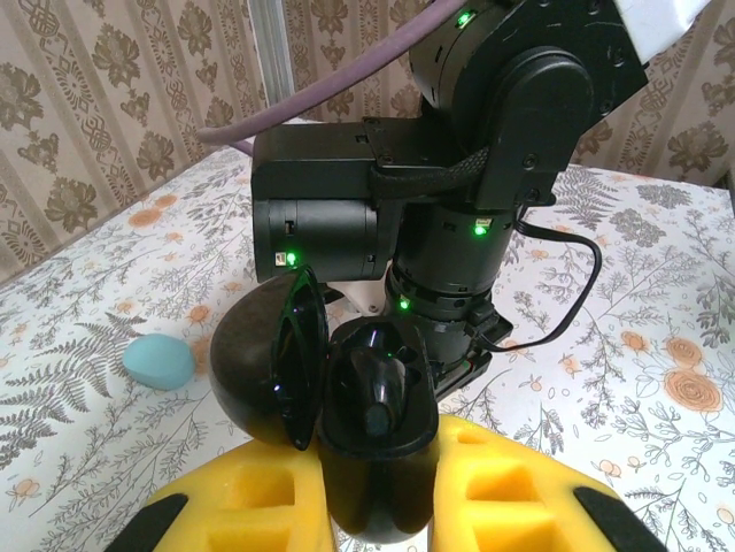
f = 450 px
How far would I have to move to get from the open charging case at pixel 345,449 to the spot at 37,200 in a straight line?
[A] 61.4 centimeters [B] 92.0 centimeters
A
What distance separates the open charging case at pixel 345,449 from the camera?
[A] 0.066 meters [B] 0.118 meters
A
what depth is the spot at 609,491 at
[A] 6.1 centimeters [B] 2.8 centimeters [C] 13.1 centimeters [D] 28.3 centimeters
A
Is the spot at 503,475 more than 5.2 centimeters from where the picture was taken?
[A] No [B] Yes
B
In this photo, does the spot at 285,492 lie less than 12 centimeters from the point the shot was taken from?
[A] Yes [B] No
A
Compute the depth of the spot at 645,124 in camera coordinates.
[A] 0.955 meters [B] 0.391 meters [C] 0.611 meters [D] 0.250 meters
C
